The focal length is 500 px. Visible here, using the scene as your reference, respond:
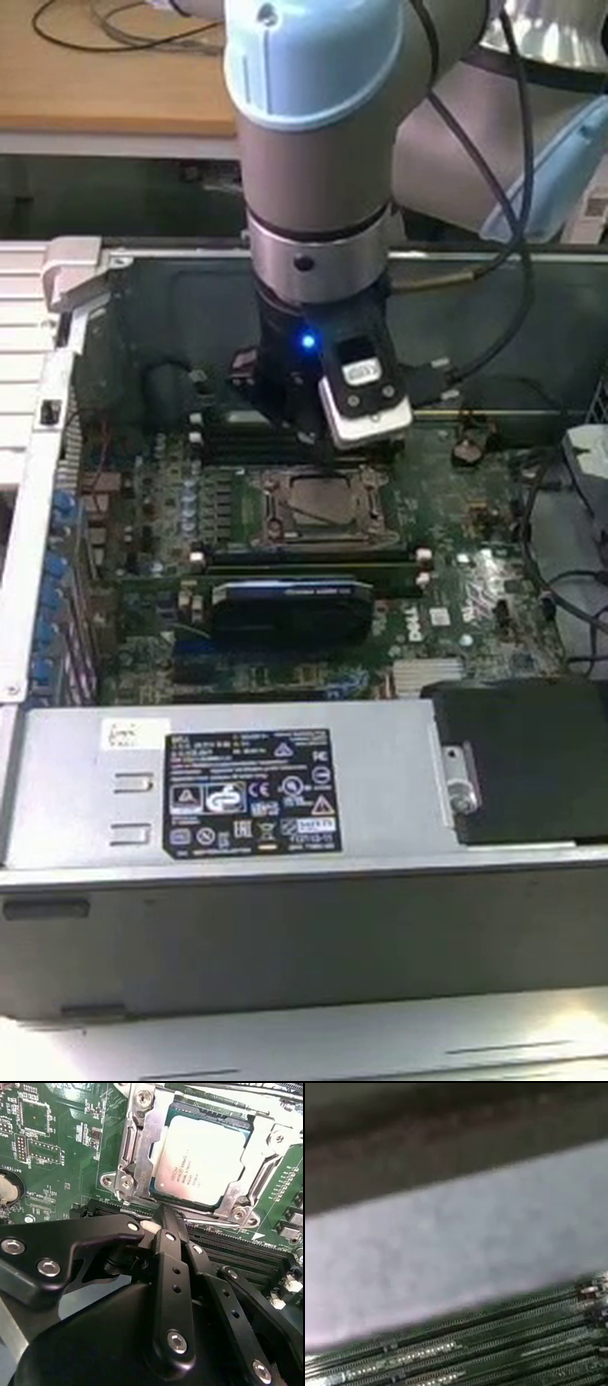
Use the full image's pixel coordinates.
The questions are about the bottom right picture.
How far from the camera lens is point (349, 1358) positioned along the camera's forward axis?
0.543ft

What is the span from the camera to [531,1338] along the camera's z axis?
6.78 inches

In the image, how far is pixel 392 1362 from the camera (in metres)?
0.170

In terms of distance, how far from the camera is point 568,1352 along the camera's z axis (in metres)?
0.172

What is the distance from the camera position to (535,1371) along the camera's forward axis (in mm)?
171

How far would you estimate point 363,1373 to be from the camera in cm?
16.9

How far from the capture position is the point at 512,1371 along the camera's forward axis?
0.170 m
